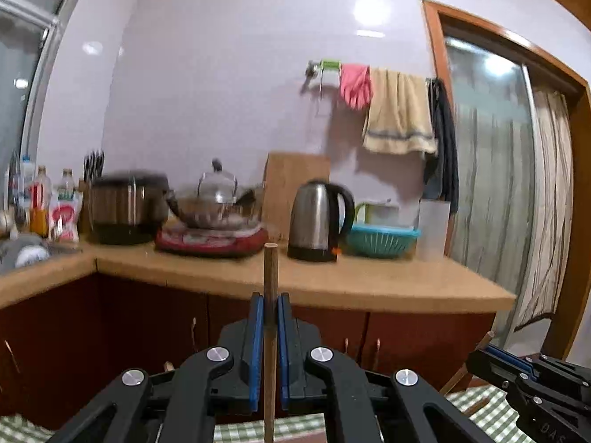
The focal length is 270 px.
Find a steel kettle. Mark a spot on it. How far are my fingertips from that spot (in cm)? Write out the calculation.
Where the fingertips would meet: at (270, 305), depth ≈ 13.1 cm
Steel kettle: at (315, 233), depth ≈ 74.1 cm
Forward = object depth - fingertip depth = 74.1 - 13.1 = 61.0 cm
Right of the fingertips ≈ 12.3 cm
Down from the fingertips ≈ -3.8 cm
Distance = sqrt(forward^2 + right^2 + down^2) = sqrt(61.0^2 + 12.3^2 + (-3.8)^2) = 62.3 cm
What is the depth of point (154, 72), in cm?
112.8
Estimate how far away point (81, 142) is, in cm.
107.8
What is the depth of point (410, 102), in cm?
87.0
